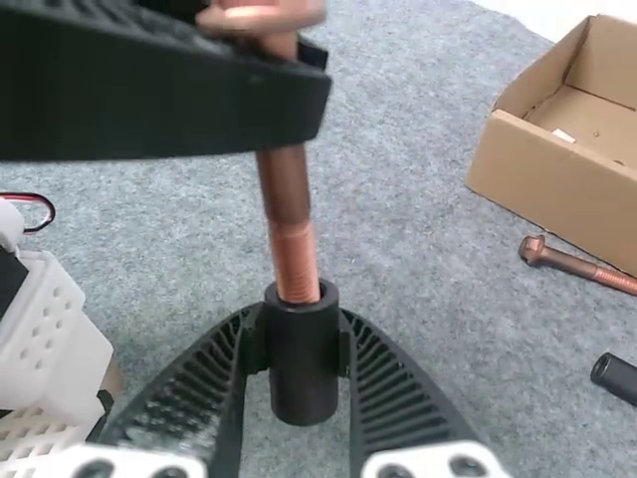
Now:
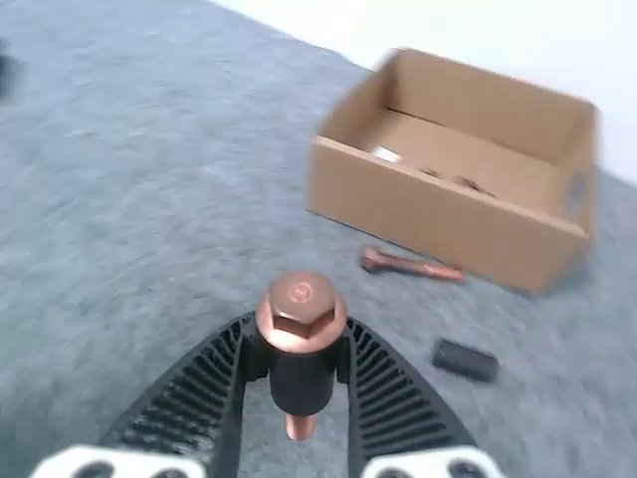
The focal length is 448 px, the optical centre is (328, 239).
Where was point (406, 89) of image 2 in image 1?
[596, 66]
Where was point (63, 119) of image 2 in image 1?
hidden
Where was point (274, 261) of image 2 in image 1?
[426, 235]
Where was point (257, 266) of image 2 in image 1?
[408, 237]
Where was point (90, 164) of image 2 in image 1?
hidden
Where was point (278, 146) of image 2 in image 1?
[440, 116]
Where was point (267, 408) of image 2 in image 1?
hidden
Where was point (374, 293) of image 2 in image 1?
[532, 287]
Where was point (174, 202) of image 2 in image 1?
[333, 161]
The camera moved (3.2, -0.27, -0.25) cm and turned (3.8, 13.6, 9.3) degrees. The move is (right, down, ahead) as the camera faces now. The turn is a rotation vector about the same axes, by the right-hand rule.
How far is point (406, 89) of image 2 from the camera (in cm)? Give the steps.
Match in image 1: (596, 66)
Lens distortion: small
Without the rotation = (596, 66) rotated by (-3.8, -13.6, -9.3) degrees = (439, 86)
Parallax in x = 439 - 406 = 33 px
Pixels from centre = 439 - 328 = 111 px
Depth = (focal length * move right - pixels from centre * move ahead) / parallax = (448 * 3.2 - 111 * (-0.25)) / 33 = (1433.6 - (-27.75)) / 33 = 1461.35 / 33 = 44.3 cm
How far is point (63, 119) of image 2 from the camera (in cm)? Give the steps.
Match in image 1: hidden, so can't triangulate
Estimated depth ≈ 39.8 cm
